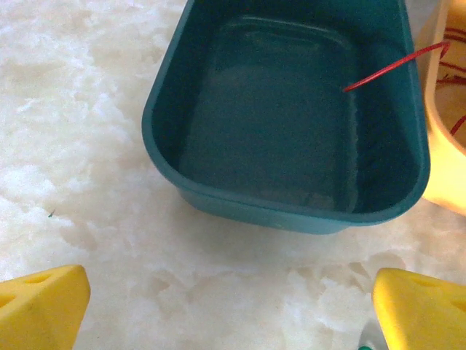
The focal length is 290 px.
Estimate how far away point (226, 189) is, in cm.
21.3
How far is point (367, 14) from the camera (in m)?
0.26
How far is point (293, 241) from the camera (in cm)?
20.1
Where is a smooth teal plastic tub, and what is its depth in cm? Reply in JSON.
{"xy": [253, 127], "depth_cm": 23.9}
